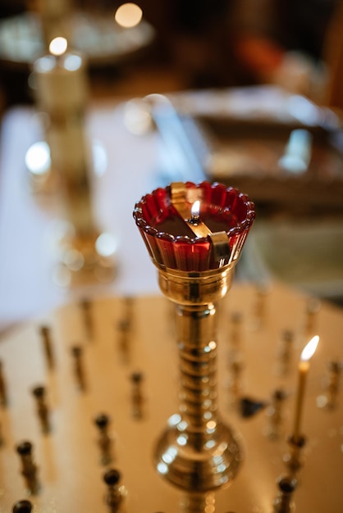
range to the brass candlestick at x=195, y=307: 52.3 centimetres.
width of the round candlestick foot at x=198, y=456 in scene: 6.3 centimetres.
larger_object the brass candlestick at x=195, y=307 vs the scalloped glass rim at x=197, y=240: The brass candlestick.
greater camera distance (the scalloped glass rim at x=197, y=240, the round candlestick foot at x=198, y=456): The round candlestick foot.
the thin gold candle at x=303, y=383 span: 6.8 centimetres.
